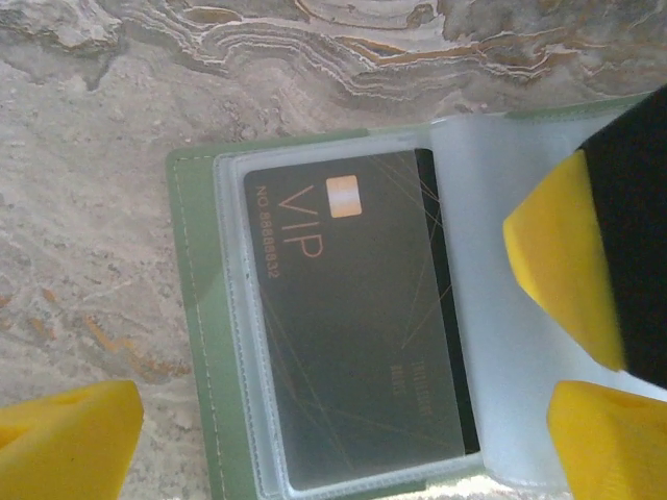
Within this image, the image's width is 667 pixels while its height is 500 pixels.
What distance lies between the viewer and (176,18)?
125 millimetres

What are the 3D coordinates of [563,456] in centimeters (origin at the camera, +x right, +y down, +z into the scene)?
(5.0, 4.5, 8.9)

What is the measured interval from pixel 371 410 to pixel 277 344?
1.22 inches

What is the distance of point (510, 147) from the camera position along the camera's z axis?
0.369 feet

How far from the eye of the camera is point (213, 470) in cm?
11.4

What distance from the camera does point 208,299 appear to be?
0.118 m

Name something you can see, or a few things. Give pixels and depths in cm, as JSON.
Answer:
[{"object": "pale green card holder", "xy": [197, 313], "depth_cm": 11.7}, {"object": "black credit card", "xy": [355, 323], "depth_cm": 11.1}]

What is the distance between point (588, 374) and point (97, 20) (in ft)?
0.572

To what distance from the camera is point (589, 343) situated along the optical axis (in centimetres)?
6.7

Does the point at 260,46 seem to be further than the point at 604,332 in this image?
Yes

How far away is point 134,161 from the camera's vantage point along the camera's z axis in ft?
0.396

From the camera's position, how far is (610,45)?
132 millimetres

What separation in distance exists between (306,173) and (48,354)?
0.089 metres

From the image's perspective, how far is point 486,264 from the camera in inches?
4.33

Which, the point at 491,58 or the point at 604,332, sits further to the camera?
the point at 491,58

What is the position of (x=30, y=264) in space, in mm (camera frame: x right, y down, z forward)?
(-89, 4, 117)

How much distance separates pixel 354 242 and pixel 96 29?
0.102 metres
